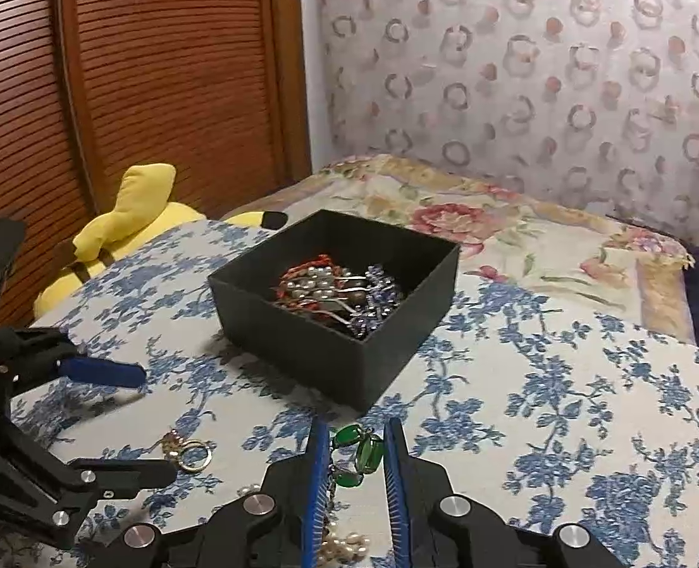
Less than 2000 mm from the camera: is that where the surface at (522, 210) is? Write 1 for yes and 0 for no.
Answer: 1
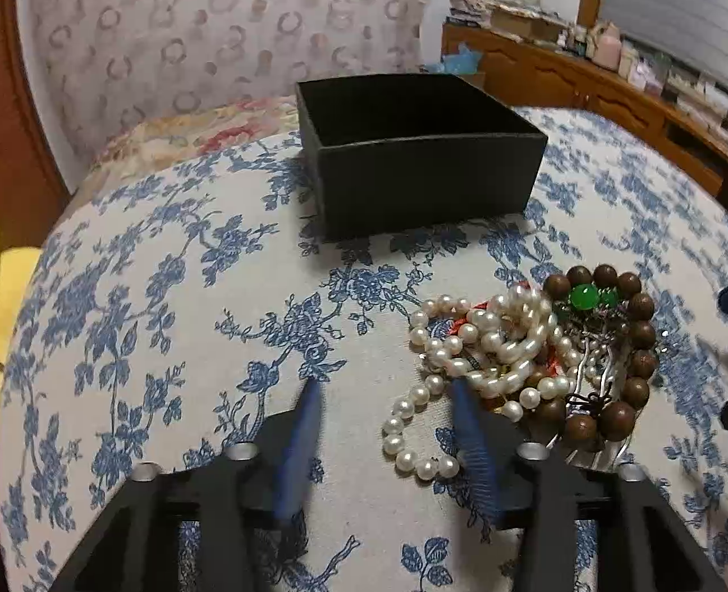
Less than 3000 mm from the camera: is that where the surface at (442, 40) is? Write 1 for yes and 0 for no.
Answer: 1
